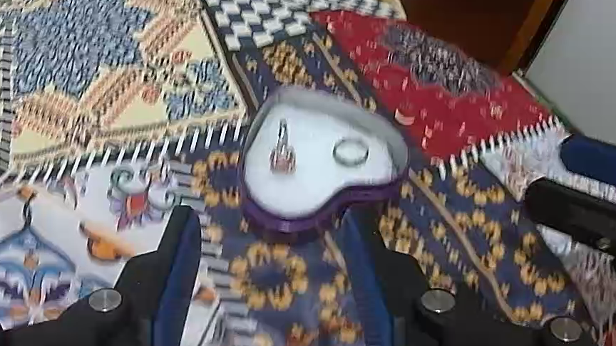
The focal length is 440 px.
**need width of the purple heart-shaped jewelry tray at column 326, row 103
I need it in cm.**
Roughly 8.7 cm.

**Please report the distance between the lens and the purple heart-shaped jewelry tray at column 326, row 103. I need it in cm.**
Roughly 27.7 cm.

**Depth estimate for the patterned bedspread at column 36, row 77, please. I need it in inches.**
It's about 11.8 in away.

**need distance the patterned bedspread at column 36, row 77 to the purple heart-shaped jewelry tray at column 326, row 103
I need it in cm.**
I'd say 21.7 cm.

